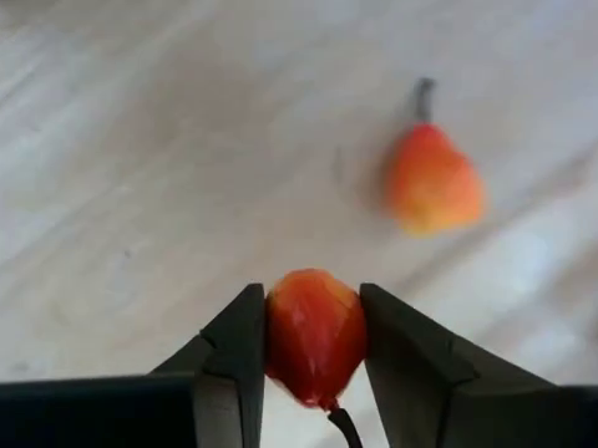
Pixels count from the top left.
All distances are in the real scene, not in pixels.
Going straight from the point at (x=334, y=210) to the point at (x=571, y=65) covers 10 cm.
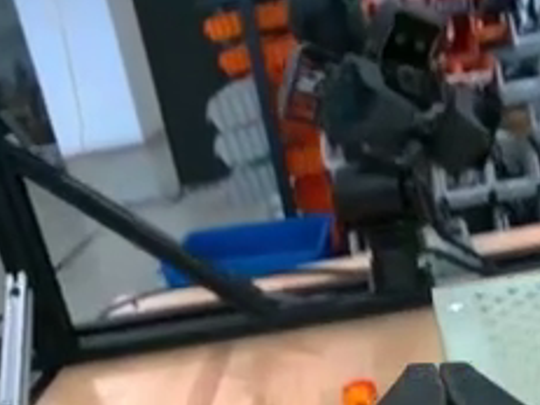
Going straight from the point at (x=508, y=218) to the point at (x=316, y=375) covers 192 cm.
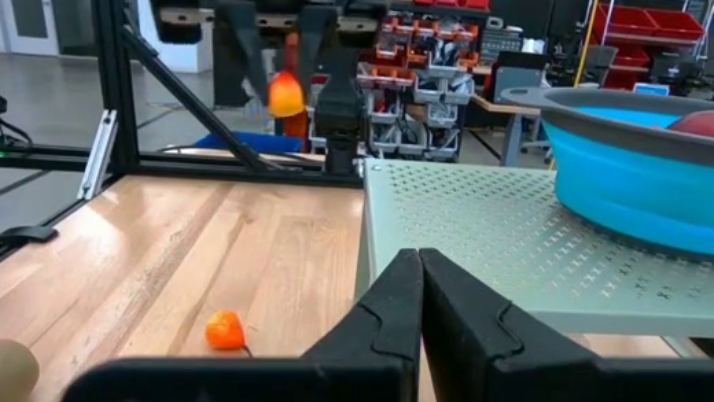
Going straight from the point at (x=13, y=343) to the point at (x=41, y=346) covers 7 cm.
